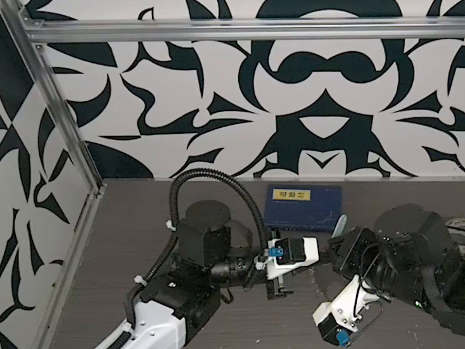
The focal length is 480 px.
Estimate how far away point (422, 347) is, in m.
0.946
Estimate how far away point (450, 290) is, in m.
0.502
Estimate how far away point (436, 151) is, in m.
1.214
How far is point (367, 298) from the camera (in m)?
0.602
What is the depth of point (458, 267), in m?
0.512
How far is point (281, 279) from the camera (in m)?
0.653
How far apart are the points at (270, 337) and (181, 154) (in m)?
0.538
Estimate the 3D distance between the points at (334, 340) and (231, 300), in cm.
18.7
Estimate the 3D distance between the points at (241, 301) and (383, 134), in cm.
64.4
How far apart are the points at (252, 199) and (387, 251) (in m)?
0.168
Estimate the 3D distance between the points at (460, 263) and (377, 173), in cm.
78.0
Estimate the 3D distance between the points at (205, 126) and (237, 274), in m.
0.603
